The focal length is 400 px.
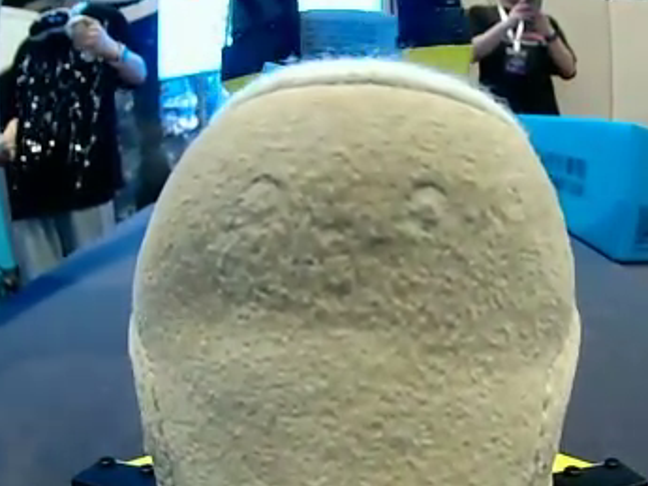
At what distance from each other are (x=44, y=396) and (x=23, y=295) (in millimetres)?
229

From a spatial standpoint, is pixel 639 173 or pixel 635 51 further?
pixel 635 51

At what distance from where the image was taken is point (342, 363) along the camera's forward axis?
1.98 inches

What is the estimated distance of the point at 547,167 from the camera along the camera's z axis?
0.456 m

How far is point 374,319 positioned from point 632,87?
106.59 inches

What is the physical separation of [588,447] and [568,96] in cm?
246.2

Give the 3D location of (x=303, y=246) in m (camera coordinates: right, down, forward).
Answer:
(-0.003, 0.000, 0.053)

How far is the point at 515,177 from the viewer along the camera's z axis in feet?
0.174

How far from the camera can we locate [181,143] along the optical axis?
6.907 ft

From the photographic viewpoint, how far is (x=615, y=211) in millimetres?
319

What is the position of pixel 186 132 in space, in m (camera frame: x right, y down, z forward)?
(-0.774, -0.638, 2.085)

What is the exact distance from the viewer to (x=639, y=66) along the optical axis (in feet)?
5.405

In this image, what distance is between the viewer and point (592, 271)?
30.2cm

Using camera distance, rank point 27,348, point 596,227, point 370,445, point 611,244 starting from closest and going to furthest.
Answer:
point 370,445, point 27,348, point 611,244, point 596,227

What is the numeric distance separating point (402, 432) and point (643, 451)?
153 millimetres

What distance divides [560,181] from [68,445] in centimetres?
53.3

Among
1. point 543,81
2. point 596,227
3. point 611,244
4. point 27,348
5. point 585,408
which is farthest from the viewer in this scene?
point 543,81

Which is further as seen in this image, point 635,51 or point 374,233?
point 635,51

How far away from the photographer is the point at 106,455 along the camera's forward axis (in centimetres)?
14.0

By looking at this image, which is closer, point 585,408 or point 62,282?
point 585,408

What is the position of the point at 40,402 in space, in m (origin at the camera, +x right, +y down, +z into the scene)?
(-0.169, 0.084, 0.173)

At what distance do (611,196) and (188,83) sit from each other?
2136 mm

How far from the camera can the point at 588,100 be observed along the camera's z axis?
1935mm
